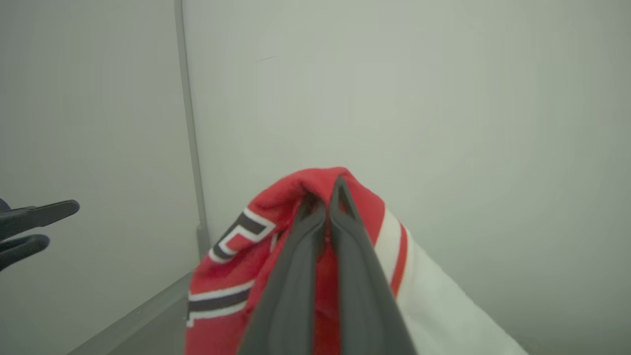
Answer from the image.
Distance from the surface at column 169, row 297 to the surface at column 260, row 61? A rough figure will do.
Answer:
86 centimetres
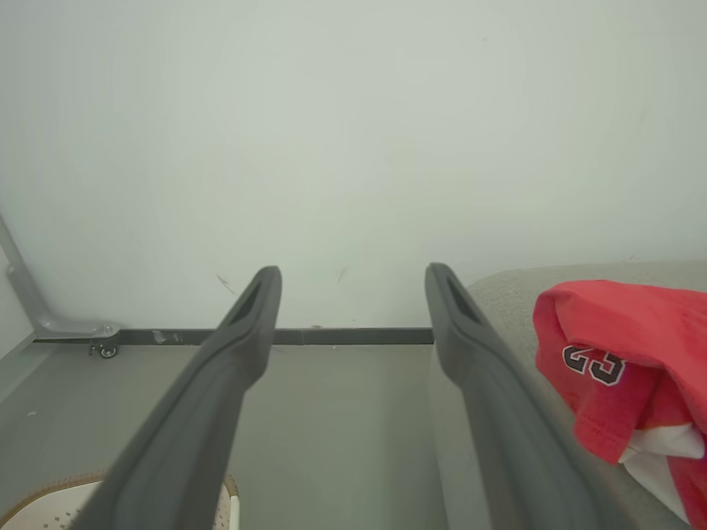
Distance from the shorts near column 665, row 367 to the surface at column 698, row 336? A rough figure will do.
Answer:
5 centimetres
